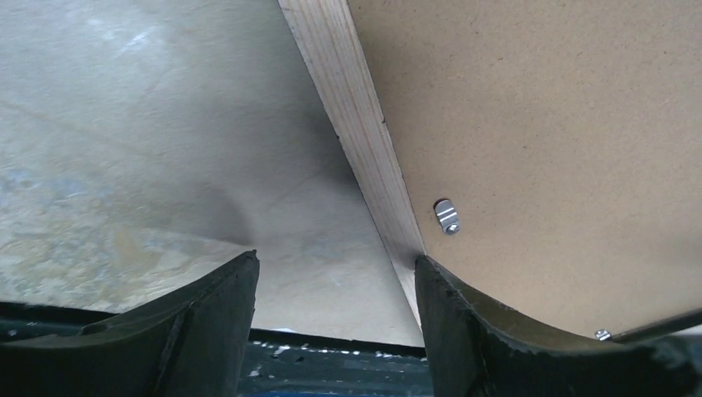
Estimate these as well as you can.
From the tips of the fingers, how far forward along the approach axis is the brown backing board located at [540, 91]? -> The brown backing board located at [540, 91] is 3.3 cm ahead.
How far do the fingertips need to slide left or right to match up with the brown backing board located at [540, 91]? -> Close to 7.4 cm to the right.
